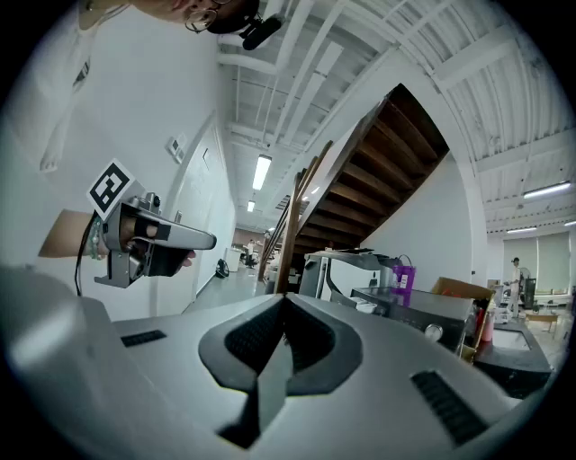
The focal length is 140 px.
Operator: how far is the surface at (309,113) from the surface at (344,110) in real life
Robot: 0.50 m
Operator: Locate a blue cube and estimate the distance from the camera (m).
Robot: no blue cube in this image
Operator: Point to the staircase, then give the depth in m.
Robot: (382,165), 1.26 m
